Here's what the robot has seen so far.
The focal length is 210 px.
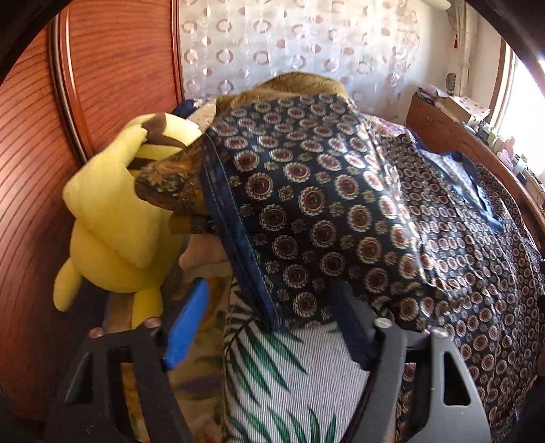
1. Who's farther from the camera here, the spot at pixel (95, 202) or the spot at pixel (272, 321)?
spot at pixel (95, 202)
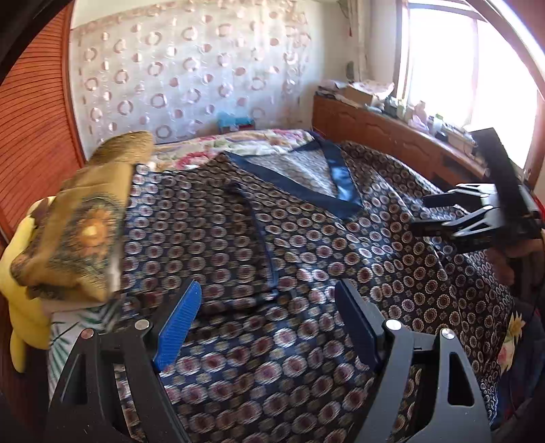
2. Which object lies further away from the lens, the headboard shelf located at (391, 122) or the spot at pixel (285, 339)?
headboard shelf located at (391, 122)
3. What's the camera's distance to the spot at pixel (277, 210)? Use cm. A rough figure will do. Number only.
25
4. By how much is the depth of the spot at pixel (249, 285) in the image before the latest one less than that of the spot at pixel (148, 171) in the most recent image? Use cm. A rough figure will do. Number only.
14
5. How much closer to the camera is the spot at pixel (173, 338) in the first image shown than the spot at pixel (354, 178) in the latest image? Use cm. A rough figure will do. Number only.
25
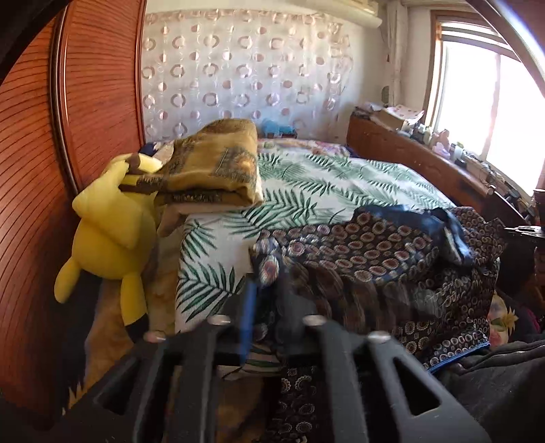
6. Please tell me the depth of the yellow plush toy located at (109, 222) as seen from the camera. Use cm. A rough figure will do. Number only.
33
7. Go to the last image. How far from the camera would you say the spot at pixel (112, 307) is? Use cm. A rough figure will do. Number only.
35
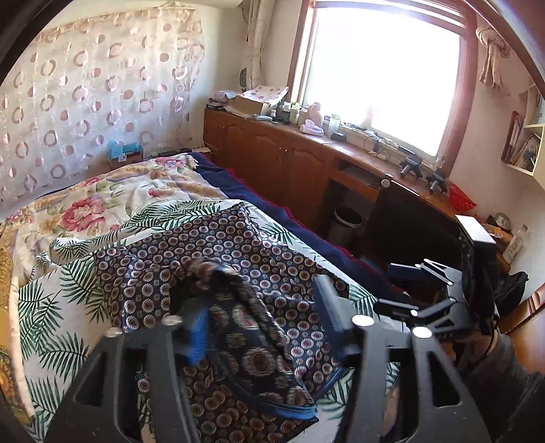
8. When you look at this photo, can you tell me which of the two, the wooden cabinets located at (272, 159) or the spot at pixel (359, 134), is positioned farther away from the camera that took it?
wooden cabinets located at (272, 159)
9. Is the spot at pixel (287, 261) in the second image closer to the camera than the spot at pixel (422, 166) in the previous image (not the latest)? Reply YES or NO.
YES
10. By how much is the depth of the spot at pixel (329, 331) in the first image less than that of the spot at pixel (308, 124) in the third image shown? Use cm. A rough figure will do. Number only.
194
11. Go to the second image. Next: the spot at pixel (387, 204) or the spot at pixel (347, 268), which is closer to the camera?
spot at pixel (347, 268)
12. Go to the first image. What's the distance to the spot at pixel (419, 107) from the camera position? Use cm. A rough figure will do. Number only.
140
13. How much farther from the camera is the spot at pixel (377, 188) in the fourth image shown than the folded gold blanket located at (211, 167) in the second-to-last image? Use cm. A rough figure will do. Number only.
76
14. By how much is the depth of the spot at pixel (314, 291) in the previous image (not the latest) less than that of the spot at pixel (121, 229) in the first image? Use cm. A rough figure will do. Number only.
9
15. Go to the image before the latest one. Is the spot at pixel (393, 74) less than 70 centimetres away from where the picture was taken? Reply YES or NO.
NO
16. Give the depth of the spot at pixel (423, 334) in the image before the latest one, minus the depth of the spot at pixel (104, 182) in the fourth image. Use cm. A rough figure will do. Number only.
-78
